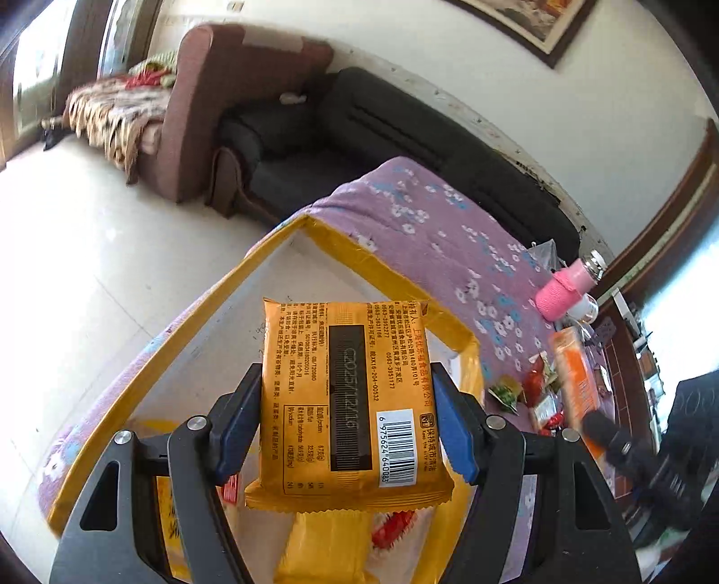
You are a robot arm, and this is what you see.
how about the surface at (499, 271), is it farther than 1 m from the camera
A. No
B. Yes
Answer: A. No
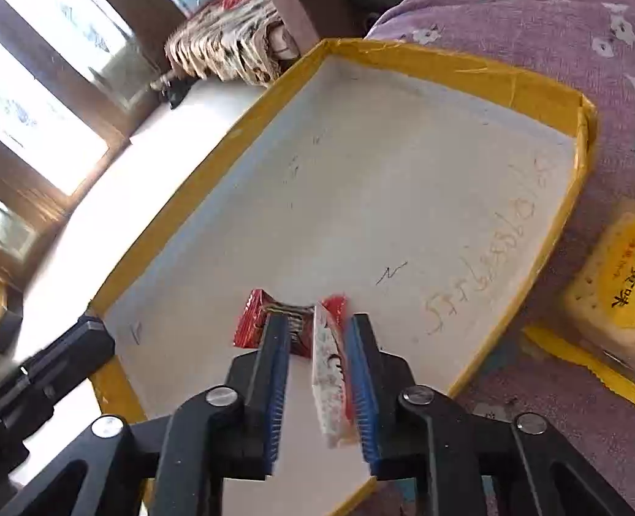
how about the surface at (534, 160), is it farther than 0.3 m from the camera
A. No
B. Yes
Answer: A. No
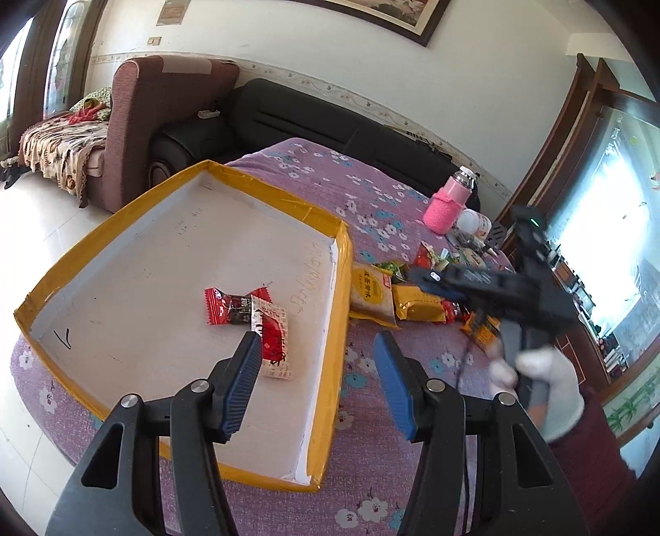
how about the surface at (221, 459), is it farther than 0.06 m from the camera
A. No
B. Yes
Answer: B. Yes
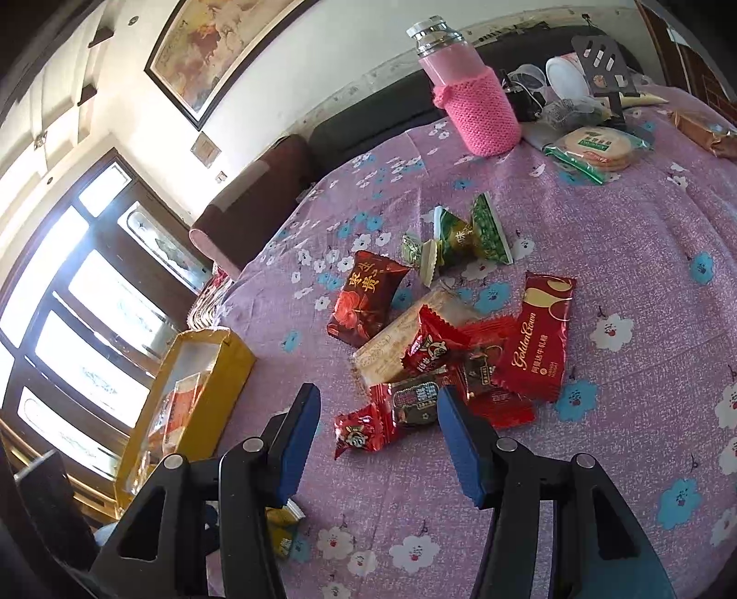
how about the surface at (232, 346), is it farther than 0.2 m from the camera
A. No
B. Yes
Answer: B. Yes
